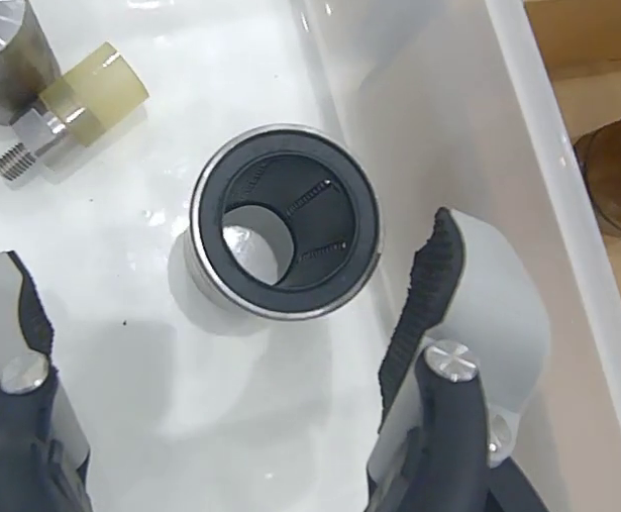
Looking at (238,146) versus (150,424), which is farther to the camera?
(150,424)

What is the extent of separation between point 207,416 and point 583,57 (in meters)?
0.222

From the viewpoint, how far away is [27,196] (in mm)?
173

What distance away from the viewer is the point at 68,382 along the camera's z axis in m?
0.171

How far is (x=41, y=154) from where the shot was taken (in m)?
0.155

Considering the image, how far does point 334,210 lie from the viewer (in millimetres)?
137

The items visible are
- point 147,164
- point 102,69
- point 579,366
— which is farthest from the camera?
point 147,164

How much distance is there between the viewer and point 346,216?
0.133 m

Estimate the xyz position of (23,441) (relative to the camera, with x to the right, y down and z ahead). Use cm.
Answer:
(-4.5, 2.9, 7.2)

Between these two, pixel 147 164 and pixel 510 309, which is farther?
pixel 147 164

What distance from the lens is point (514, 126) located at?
0.385ft

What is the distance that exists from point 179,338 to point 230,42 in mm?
125

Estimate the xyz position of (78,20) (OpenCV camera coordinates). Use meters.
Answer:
(-0.095, -0.096, 0.183)

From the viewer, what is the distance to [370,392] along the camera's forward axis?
201 mm

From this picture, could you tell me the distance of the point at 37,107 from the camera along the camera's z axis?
154 mm

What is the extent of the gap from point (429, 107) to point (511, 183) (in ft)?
0.126

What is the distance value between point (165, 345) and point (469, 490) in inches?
5.27

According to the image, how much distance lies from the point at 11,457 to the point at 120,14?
7.11 inches

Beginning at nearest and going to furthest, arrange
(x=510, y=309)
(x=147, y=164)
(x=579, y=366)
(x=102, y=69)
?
(x=510, y=309) < (x=579, y=366) < (x=102, y=69) < (x=147, y=164)

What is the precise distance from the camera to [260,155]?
0.126m

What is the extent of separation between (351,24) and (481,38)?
0.235ft

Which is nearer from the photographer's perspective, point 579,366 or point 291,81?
point 579,366

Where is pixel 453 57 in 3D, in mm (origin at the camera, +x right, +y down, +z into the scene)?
(38, -53, 131)
